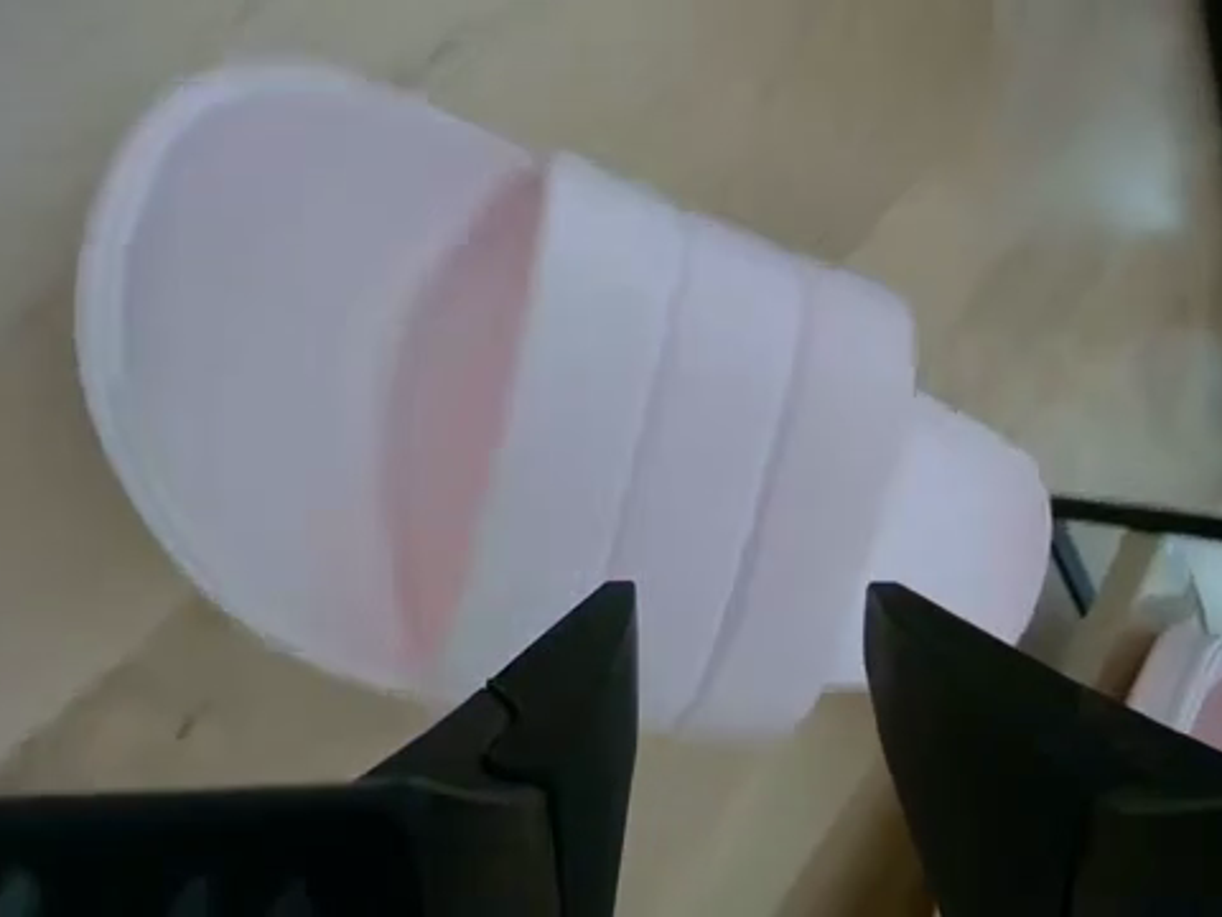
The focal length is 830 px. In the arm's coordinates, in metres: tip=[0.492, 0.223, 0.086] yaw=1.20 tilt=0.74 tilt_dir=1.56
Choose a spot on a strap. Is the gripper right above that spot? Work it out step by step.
Strap: pixel (724, 459)
Where the gripper would land: (615, 568)
Gap right in the image: about 0.018 m
Gap up in the image: about 0.017 m
Image right, in the arm's axes = (cos(yaw), sin(yaw)) = (cos(1.20), sin(1.20)) = (0.362, 0.932)
Image up, in the arm's axes = (-sin(yaw), cos(yaw)) = (-0.932, 0.362)
Move = gap right * image right + gap up * image up = 0.018 * (0.362, 0.932) + 0.017 * (-0.932, 0.362) = (-0.009, 0.023) m
Goal = tip + move = (0.492, 0.223) + (-0.009, 0.023) = (0.483, 0.246) m
Distance to move = sqrt((-0.009)^2 + 0.023^2) = 0.025 m
Lined up (within 0.02 m)? 0.025 >= 0.02, so no
